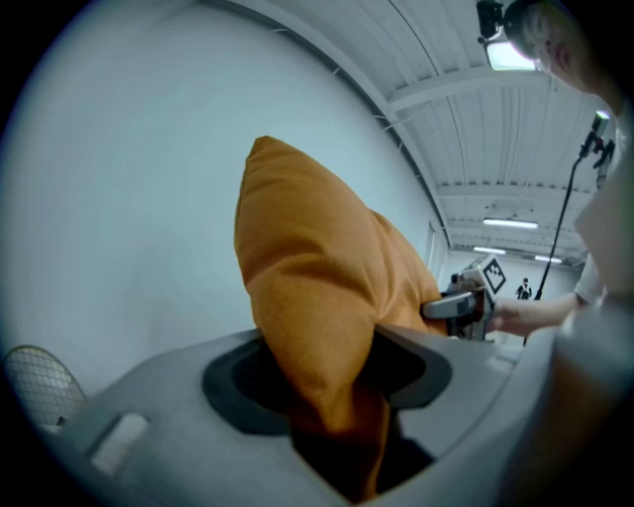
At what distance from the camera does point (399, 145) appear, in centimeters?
156 centimeters.
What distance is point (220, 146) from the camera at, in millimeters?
543 millimeters.
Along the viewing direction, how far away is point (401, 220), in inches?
73 inches.
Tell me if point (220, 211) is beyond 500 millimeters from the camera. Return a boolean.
True
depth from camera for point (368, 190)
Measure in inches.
51 inches.
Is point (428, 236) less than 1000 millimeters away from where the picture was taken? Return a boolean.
False
